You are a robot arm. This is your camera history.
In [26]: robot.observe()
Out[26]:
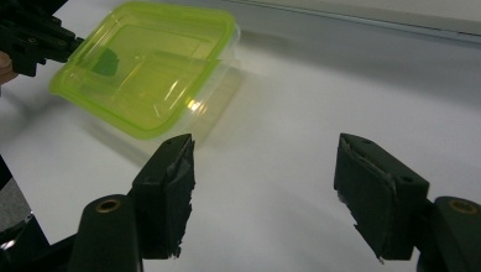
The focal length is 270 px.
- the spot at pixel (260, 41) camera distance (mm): 241
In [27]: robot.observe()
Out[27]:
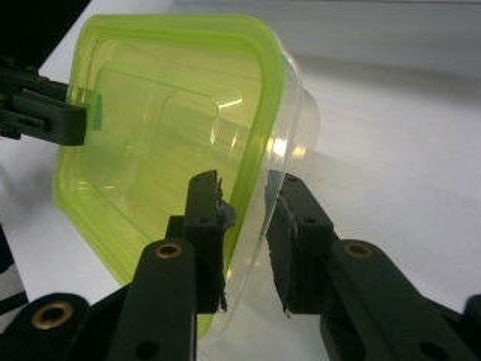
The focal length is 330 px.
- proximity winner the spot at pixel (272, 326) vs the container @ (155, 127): spot at pixel (272, 326)
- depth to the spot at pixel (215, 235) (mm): 75
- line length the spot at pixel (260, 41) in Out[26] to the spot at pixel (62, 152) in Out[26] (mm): 221
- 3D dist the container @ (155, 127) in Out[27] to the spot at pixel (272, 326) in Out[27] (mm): 115
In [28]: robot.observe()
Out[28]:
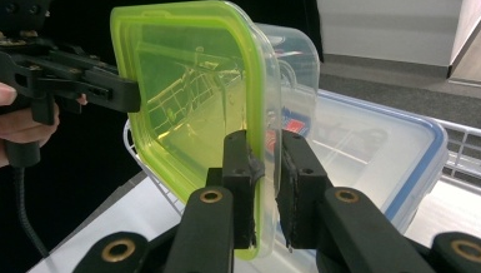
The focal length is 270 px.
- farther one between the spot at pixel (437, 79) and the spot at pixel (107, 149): spot at pixel (437, 79)
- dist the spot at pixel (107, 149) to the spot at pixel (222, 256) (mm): 1110
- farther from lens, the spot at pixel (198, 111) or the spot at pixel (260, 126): spot at pixel (198, 111)
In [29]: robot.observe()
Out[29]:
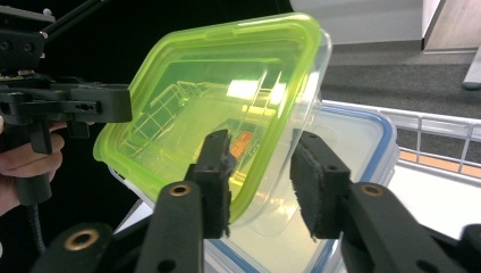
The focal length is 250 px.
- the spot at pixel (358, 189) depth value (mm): 69
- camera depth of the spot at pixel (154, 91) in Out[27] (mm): 171
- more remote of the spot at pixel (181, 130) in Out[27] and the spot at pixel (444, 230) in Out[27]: spot at pixel (181, 130) in Out[27]
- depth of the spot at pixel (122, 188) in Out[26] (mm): 218
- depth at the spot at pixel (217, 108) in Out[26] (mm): 221
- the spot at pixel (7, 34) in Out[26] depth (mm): 222
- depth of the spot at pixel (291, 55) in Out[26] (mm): 220
